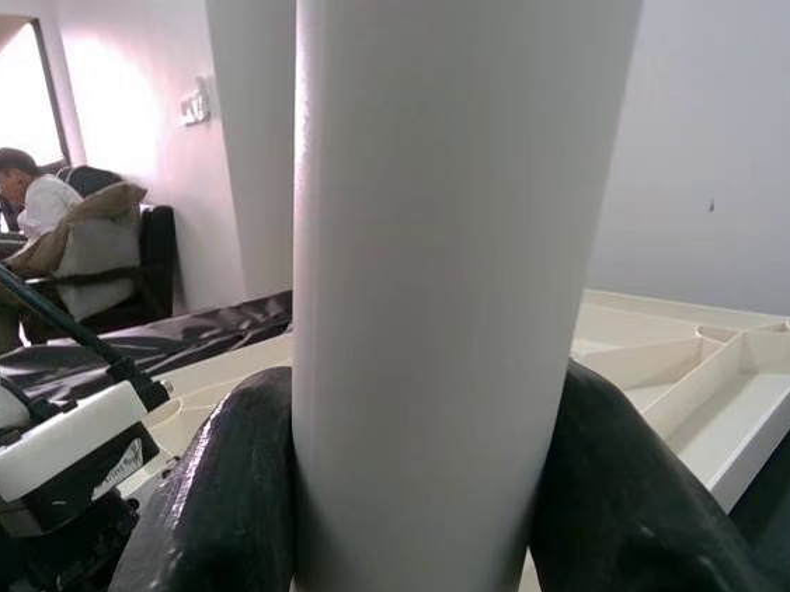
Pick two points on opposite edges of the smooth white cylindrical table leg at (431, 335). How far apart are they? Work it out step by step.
Physical size ≈ 3.2 cm
Endpoints: (297, 334), (570, 337)
Apparent size = √((570 − 297)² + (337 − 334)²) = 273 px
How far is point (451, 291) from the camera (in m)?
0.058
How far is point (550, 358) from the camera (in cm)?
6.4
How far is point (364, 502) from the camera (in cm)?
6.6
